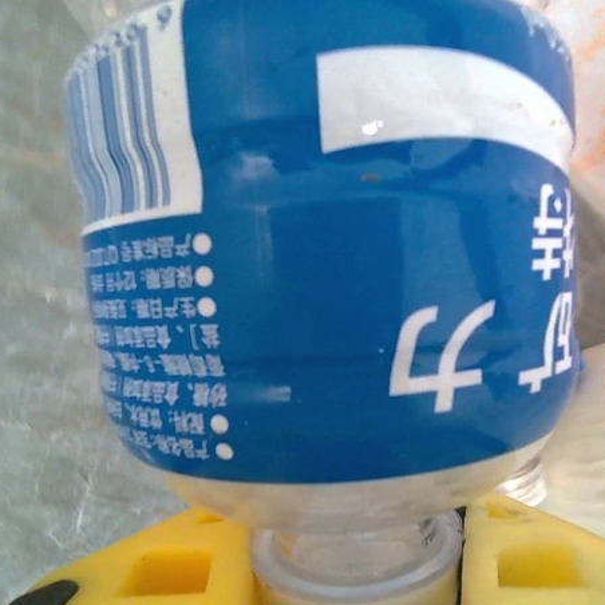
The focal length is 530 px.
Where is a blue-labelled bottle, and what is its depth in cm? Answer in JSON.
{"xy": [323, 184], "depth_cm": 5.5}
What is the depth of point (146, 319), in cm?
6.4
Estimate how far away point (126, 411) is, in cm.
6.9
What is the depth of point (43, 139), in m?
0.246
